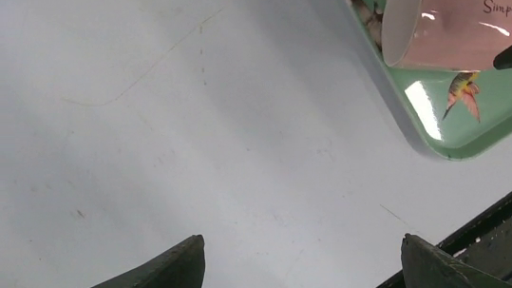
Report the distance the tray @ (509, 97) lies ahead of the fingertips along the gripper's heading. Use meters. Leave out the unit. 0.232
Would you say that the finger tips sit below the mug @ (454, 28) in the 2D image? yes
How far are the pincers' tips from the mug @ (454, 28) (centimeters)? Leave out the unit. 22.1
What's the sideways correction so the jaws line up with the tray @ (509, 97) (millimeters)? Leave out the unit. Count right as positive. +206
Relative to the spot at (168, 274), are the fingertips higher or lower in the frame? higher
